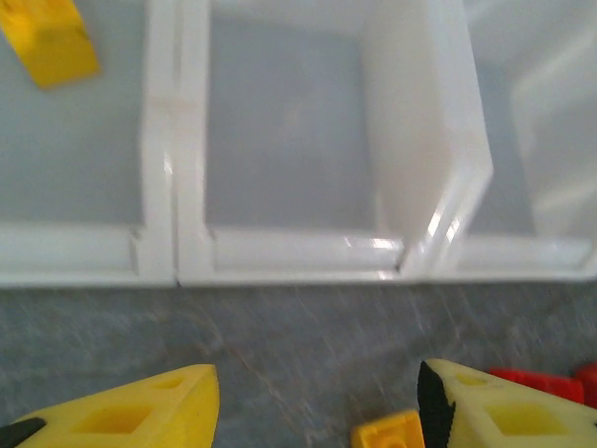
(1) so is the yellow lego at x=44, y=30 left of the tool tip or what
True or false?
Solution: True.
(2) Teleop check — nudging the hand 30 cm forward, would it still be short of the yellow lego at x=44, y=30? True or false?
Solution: False.
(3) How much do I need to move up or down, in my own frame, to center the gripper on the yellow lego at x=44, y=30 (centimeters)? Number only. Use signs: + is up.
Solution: 8
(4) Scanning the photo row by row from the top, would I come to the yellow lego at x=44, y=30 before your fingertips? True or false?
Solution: True.
